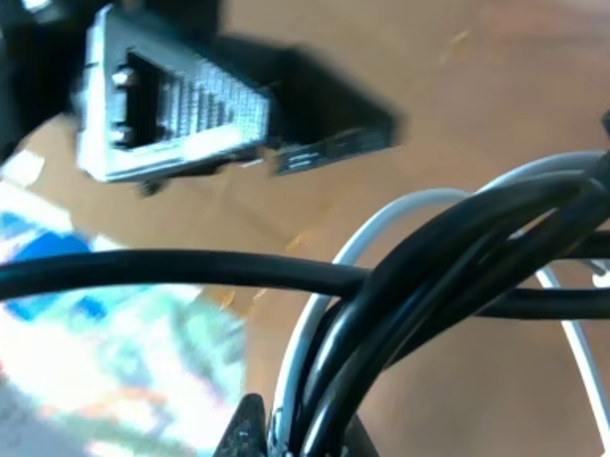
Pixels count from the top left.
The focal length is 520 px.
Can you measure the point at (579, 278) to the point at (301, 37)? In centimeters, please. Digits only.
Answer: 59.3
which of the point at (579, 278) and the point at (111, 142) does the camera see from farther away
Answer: point at (579, 278)
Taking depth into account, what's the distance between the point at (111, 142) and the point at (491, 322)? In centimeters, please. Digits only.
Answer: 38.3
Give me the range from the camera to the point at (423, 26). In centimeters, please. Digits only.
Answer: 85.4
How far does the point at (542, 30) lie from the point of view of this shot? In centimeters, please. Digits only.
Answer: 65.5
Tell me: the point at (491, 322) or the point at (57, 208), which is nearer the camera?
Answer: point at (491, 322)
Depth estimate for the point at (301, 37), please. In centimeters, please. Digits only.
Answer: 84.2
